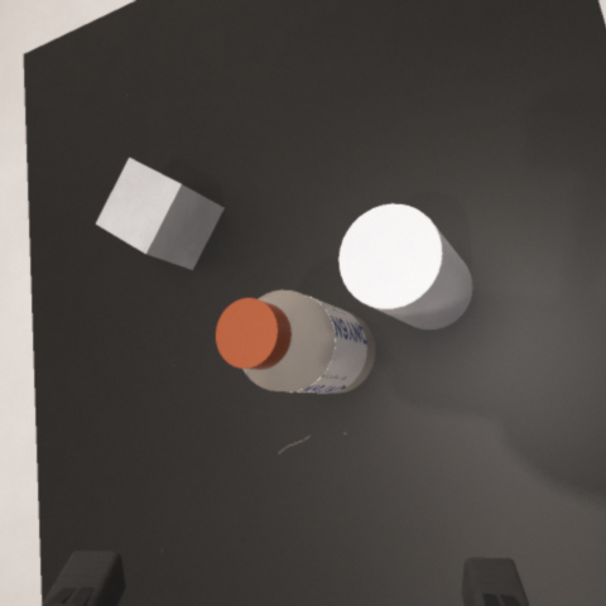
how far sideways is the cube at (159, 215) from the tool tip
Give it in mm. Leave out the unit. Positive means right. -100
Give the vertical distance between the gripper's pointing direction and the cube at (159, 215) in the hand-mounted camera view. Give it in mm. Leave out the unit. Count up as positive. +28
Range to the bottle at (296, 344) (mm)? Leave out the unit. 259
How far are the tips of the gripper jaws from the cylinder at (404, 268) (mm)? Leave out the unit. 150
Determine how far the end effector tips are from the point at (493, 346). Give it in mm. Leave out the unit. 210
